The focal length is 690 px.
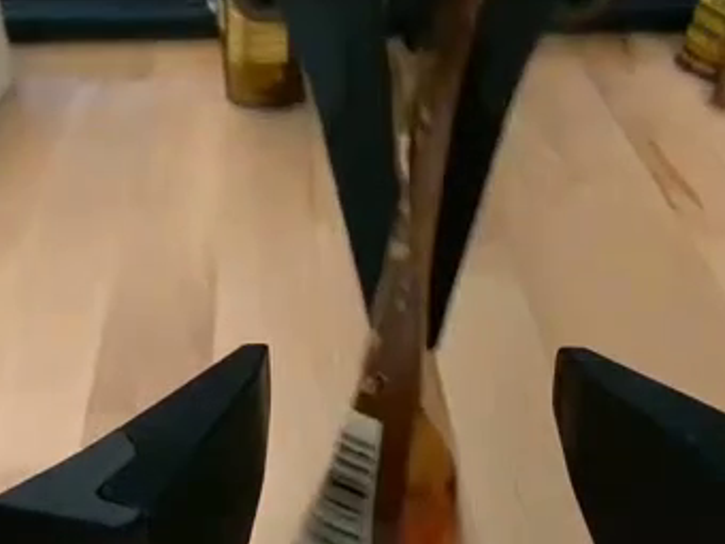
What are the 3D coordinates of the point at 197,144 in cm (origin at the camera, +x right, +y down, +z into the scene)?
(-9.2, -7.1, 37.9)

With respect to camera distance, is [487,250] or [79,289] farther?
[487,250]

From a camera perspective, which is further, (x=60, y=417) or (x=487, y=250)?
(x=487, y=250)

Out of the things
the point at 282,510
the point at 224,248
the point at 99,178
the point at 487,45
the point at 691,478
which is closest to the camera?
the point at 691,478

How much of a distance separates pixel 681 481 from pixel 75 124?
1.257 feet

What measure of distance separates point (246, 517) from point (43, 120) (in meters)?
0.360

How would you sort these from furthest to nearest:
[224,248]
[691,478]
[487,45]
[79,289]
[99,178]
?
[99,178]
[224,248]
[79,289]
[487,45]
[691,478]

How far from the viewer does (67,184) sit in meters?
0.350

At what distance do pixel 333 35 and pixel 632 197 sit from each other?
0.300m

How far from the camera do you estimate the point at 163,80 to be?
42.0 centimetres

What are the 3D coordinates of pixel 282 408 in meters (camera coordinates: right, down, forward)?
(-0.031, 0.053, 0.268)

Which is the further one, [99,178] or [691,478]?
[99,178]

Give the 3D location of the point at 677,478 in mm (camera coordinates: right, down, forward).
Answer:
(33, 22, 74)

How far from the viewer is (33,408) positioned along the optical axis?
261mm

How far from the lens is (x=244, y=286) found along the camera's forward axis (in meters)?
0.309

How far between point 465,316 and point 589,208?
0.341 ft

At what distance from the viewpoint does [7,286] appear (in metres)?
0.301

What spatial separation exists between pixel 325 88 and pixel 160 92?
0.336 metres

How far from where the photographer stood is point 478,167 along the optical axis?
0.106 metres

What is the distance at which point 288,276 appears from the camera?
1.036 ft

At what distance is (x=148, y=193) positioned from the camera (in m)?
0.348

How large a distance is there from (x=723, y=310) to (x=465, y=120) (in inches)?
10.26

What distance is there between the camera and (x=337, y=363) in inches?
11.17
